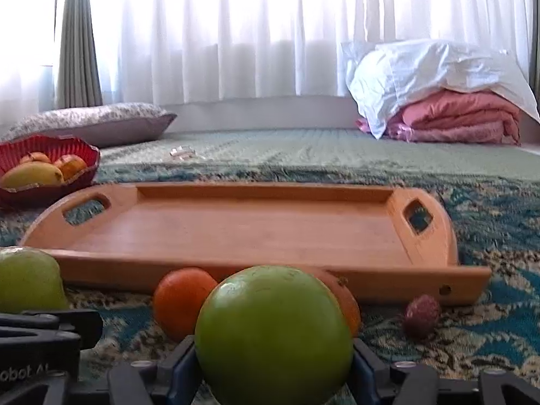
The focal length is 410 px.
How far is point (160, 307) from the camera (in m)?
0.21
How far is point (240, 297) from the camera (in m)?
0.12
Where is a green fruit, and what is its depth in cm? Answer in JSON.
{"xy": [271, 335], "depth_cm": 11.1}
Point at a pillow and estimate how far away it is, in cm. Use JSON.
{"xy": [125, 123], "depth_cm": 138.7}
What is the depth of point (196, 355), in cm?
12.0
